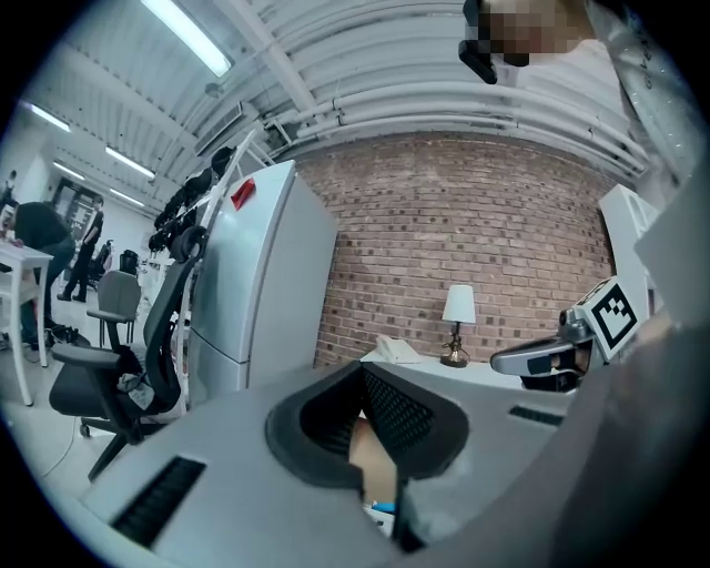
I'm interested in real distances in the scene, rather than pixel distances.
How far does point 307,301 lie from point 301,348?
0.846 ft

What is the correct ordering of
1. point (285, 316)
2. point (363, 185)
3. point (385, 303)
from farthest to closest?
point (363, 185)
point (385, 303)
point (285, 316)

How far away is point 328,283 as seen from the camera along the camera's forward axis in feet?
3.61

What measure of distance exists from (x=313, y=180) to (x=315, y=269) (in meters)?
1.02

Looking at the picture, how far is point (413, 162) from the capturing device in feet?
3.59

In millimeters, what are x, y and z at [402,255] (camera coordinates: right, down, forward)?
(269, -153, 982)

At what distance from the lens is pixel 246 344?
505 millimetres

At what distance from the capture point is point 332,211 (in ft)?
4.02

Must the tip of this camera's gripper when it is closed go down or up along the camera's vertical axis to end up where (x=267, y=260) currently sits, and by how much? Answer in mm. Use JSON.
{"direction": "up", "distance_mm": 132}

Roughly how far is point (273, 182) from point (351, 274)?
0.67 metres

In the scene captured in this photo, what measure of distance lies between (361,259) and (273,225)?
1.960ft

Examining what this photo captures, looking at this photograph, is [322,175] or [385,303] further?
[322,175]

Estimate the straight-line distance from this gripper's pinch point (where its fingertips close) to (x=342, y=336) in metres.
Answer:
0.94

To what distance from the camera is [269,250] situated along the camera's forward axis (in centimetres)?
58.1

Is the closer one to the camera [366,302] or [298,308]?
[298,308]

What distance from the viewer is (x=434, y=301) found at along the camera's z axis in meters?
0.87

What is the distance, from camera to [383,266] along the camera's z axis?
1.01 metres

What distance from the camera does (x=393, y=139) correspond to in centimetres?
121.1

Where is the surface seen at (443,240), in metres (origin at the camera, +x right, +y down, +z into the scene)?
(0.510, -0.244, 0.919)

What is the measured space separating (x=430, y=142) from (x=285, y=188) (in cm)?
128.2

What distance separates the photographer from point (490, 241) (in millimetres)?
821

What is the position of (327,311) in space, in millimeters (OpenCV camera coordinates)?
(-192, 196, 1061)

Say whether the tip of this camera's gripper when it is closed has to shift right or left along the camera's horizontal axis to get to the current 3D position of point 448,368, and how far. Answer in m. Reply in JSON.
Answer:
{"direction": "right", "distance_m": 0.384}

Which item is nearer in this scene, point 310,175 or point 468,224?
point 468,224

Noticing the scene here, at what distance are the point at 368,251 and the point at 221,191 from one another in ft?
3.19

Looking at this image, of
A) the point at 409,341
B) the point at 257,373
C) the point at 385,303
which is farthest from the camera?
the point at 385,303

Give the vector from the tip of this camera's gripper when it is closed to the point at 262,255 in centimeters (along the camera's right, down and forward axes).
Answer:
(-34.9, -14.4, 43.9)
